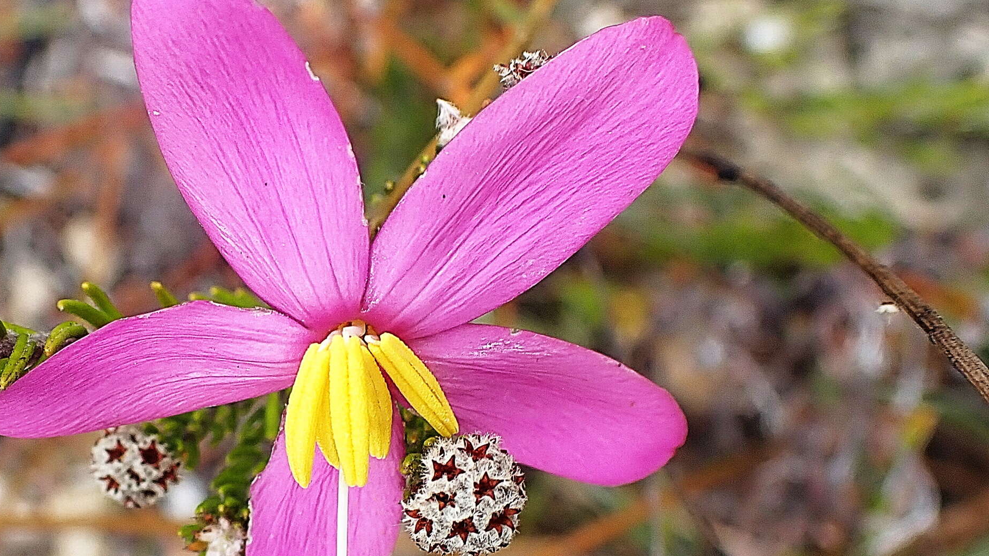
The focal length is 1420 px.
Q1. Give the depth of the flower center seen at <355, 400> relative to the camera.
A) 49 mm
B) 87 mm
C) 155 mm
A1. B)

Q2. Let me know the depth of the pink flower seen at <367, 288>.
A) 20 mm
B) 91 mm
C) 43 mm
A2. B)

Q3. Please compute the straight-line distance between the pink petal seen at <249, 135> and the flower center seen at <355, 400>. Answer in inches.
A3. 0.7 in

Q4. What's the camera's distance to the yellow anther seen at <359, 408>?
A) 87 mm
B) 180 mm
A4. A)

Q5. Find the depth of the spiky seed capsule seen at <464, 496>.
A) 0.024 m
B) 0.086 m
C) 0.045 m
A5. B)

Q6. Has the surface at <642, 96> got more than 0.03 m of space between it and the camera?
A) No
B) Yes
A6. B)

